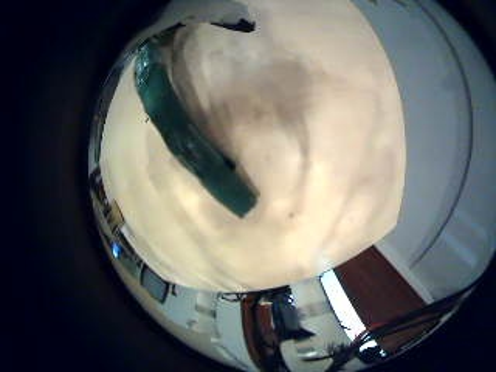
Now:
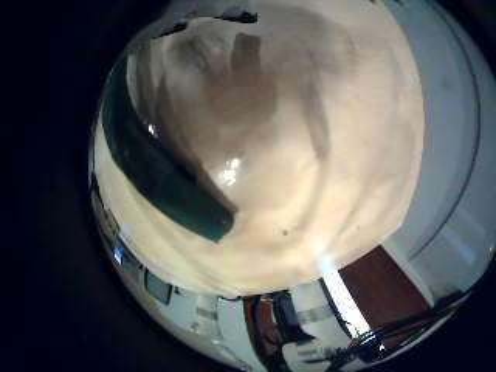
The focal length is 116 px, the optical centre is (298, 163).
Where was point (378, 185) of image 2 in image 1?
[360, 182]
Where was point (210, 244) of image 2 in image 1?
[229, 225]
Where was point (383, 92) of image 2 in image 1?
[359, 115]
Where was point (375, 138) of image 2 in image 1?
[353, 147]
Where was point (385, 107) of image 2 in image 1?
[360, 126]
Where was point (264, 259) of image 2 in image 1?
[271, 241]
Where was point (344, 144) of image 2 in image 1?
[330, 152]
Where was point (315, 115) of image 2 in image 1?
[311, 134]
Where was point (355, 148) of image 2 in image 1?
[338, 154]
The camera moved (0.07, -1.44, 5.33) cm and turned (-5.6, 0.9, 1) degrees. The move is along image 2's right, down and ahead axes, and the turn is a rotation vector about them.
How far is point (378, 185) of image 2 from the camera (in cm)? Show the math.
Match in image 1: (360, 182)
Lens distortion: too large to triangulate
Depth ~ 11.9 cm
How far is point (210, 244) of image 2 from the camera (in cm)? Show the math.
Match in image 1: (229, 225)
Lens distortion: too large to triangulate
Depth ~ 9.3 cm
